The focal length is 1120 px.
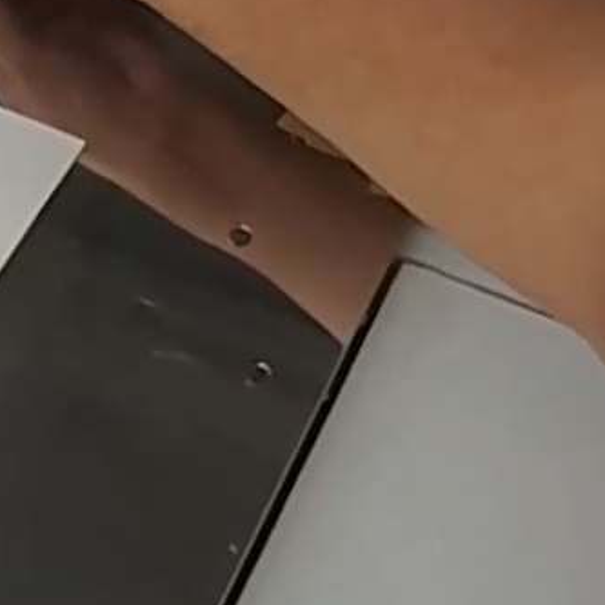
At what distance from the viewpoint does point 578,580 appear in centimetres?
36.9

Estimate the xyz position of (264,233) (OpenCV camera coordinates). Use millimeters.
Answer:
(-16, -28, 459)

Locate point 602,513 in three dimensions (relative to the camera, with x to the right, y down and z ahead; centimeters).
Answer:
(9.3, 6.5, 37.5)

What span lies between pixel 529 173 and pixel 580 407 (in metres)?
0.11

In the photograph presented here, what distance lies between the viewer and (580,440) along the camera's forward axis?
38.4 cm

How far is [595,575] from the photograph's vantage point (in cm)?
37.0

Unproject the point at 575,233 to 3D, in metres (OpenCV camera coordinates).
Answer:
(0.072, -0.019, 0.312)

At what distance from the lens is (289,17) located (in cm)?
34.0

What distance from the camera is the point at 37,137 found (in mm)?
419

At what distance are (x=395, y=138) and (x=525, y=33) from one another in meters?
0.05

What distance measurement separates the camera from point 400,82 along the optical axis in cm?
32.2

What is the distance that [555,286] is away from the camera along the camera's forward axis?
325mm

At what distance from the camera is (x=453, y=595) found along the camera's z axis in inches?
14.39

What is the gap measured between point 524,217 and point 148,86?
226 millimetres

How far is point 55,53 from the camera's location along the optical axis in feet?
1.60
